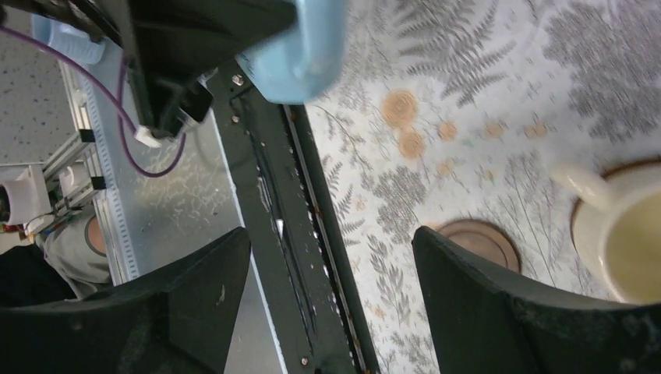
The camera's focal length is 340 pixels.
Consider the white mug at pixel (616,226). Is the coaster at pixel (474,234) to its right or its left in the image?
left
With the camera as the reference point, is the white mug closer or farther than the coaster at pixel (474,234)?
closer
